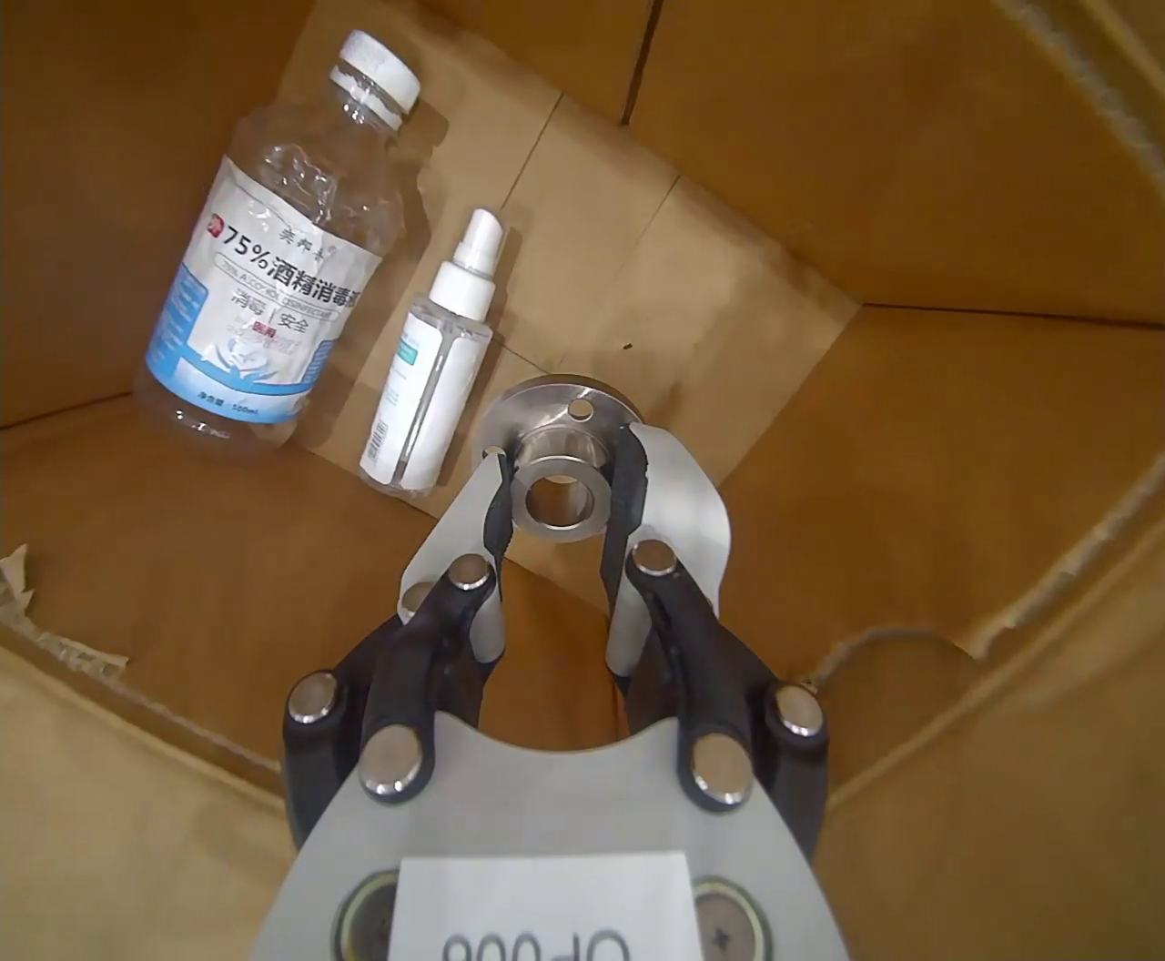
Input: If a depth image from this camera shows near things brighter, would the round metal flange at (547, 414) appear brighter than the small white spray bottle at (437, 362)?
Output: yes
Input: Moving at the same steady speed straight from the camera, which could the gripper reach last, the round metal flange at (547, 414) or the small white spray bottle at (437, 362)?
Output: the small white spray bottle
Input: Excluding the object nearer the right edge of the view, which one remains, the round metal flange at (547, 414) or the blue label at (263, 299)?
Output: the blue label
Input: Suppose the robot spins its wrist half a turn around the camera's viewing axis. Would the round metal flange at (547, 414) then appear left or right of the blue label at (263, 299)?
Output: left
